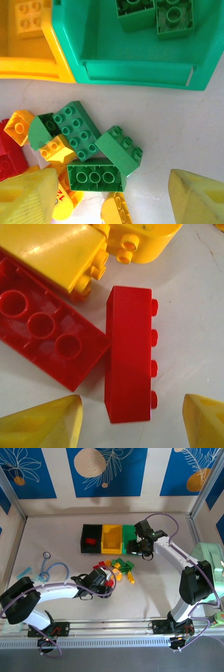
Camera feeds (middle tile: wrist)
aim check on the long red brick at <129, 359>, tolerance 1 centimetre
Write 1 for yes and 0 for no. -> 0
